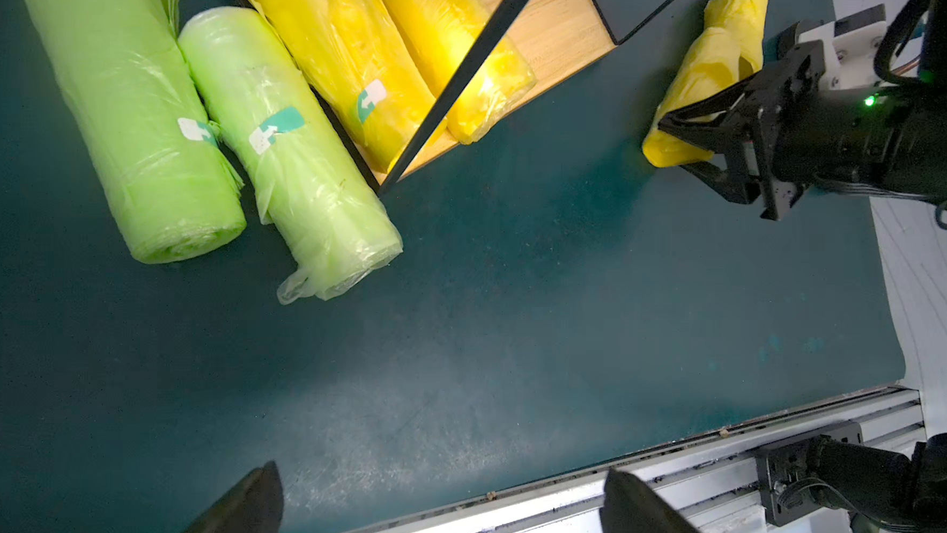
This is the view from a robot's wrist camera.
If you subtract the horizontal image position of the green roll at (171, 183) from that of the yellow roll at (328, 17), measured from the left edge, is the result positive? Yes
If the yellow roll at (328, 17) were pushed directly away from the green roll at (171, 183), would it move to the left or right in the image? Right
